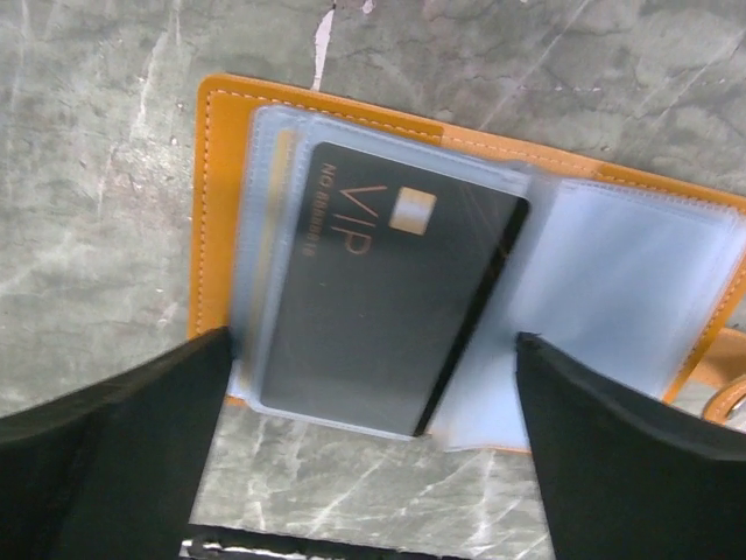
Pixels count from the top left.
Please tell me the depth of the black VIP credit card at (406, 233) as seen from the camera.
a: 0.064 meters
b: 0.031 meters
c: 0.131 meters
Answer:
c
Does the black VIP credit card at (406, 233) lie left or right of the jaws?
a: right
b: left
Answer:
a
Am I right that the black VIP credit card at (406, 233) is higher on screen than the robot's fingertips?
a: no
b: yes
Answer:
b
